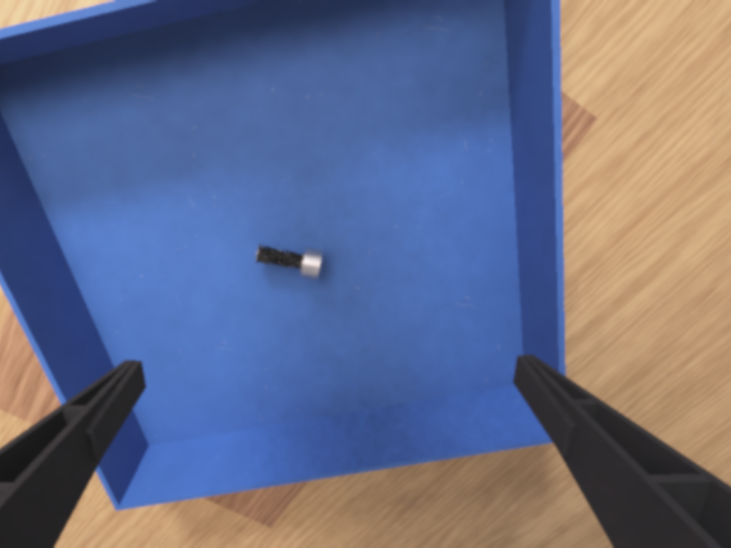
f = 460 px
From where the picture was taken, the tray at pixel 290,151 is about 214 millimeters away.
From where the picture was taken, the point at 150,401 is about 260 millimeters away.
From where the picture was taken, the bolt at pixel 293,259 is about 222 millimeters away.
